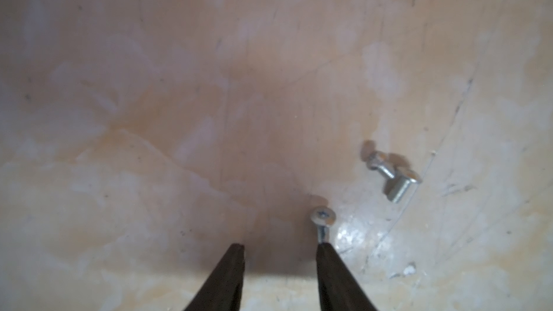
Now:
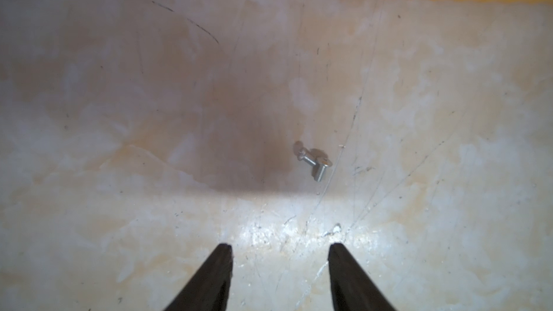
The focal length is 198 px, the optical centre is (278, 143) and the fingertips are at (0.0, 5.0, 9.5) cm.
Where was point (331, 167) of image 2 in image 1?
[416, 183]
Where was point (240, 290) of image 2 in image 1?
out of view
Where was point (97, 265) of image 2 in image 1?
[72, 291]
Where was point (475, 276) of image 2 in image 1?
out of view
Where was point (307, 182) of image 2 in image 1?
[374, 201]
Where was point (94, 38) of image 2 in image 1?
out of view
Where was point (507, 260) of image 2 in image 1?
out of view
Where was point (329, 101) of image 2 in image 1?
[423, 81]
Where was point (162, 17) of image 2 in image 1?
out of view
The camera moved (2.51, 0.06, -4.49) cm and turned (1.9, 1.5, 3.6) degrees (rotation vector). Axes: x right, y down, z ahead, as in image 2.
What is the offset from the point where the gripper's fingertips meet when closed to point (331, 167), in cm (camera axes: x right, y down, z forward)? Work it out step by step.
Match in image 1: (416, 183)
Lens distortion: small
Corrected for the turn = (416, 183) rotated by (-1.9, -1.5, -3.6) degrees = (412, 181)
Shift in x = 412 - 331 = 81 px
Pixels from centre = 412 - 278 = 134 px
Depth = (focal length * move right - pixels from centre * move ahead) / shift = (198 * 2.51 - 134 * (-4.49)) / 81 = (496.98 - (-601.66)) / 81 = 1098.64 / 81 = 13.6 cm
Right of the camera = (x - centre x) * depth / focal length = (331 - 278) * 13.6 / 198 = 3.6 cm
Down from the camera = (y - centre y) * depth / focal length = (167 - 143) * 13.6 / 198 = 1.6 cm
From the fingertips = (right, down, depth) - fingertips = (3.6, 1.6, 13.6) - (0.0, 5.0, 9.5) = (3.6, -3.4, 4.1) cm
Between the fingers? no
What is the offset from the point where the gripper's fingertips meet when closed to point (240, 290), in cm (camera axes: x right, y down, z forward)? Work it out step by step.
Match in image 1: out of view, so can't triangulate
Depth ~ 14.9 cm
Right of the camera ~ -2.8 cm
Down from the camera ~ 10.4 cm
From the fingertips = (right, down, depth) - fingertips = (-2.8, 10.4, 14.9) - (0.0, 5.0, 9.5) = (-2.8, 5.4, 5.4) cm
Between the fingers? no
